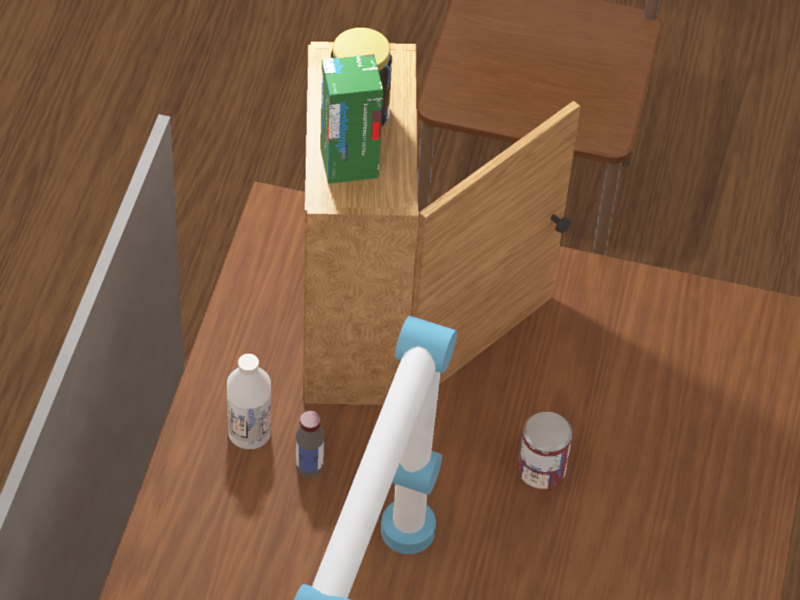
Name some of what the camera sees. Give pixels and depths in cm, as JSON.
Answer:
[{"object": "can", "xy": [544, 449], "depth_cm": 350.8}]

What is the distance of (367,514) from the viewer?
3.027 metres

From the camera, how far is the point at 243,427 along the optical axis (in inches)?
140.59

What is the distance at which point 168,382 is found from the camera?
4335 millimetres

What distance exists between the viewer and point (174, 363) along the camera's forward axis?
14.277 ft

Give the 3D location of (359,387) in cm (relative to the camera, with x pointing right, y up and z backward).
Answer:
(-6.3, -13.6, -364.0)

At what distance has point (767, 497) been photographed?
360.1 centimetres

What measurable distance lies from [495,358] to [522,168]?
417 mm

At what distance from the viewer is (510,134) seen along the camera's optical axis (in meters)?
4.640

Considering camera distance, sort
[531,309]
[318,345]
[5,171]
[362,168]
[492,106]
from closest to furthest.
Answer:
[362,168], [318,345], [531,309], [492,106], [5,171]

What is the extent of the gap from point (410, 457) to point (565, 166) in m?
0.527

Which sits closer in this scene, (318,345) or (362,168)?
(362,168)

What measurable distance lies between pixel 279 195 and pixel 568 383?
0.600m

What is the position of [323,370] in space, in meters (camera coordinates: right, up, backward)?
(-0.118, -0.108, -3.603)

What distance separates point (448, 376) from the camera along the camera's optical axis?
12.168 feet

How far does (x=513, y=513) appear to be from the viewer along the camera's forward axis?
3.564 meters

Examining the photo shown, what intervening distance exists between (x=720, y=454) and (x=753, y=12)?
2.110 meters
